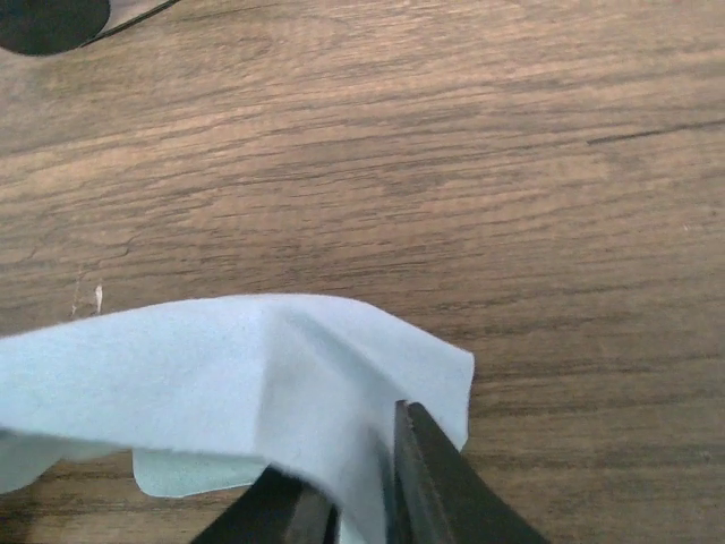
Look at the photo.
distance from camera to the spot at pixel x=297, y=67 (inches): 7.5
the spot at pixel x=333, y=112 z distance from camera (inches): 7.0
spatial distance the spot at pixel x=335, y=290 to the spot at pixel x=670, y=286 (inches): 4.1
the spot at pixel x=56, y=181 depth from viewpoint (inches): 7.7
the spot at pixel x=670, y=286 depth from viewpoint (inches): 5.2
